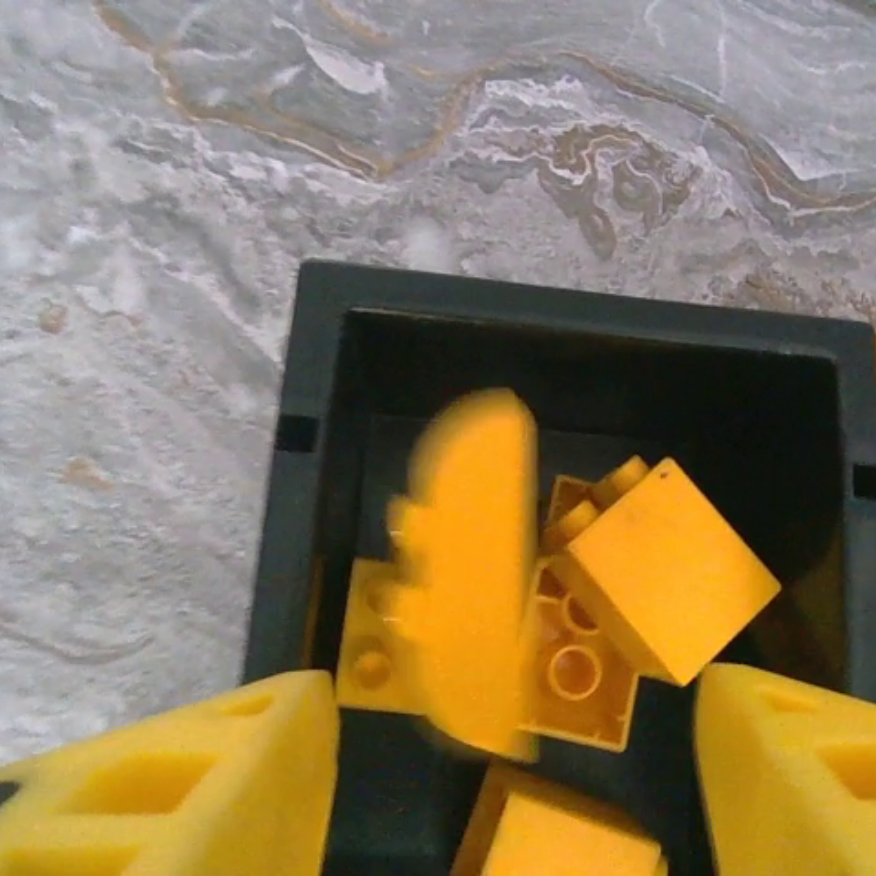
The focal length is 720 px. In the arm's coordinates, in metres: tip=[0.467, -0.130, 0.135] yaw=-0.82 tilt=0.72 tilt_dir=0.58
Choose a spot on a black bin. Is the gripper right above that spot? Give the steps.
Black bin: at (761, 400)
Where the gripper would land: (475, 682)
Gap right in the picture ≈ 0.070 m
Gap up in the picture ≈ 0.063 m
Picture right, in the arm's axes = (cos(yaw), sin(yaw)) = (cos(-0.82), sin(-0.82)) = (0.682, -0.731)
Picture up, in the arm's axes = (-sin(yaw), cos(yaw)) = (0.731, 0.682)
Move = gap right * picture right + gap up * picture up = 0.070 * (0.682, -0.731) + 0.063 * (0.731, 0.682) = (0.094, -0.008) m
Goal = tip + move = (0.467, -0.130) + (0.094, -0.008) = (0.561, -0.138) m
Distance to move = sqrt(0.094^2 + (-0.008)^2) = 0.094 m
Lined up (within 0.02 m)? 0.094 >= 0.02, so no
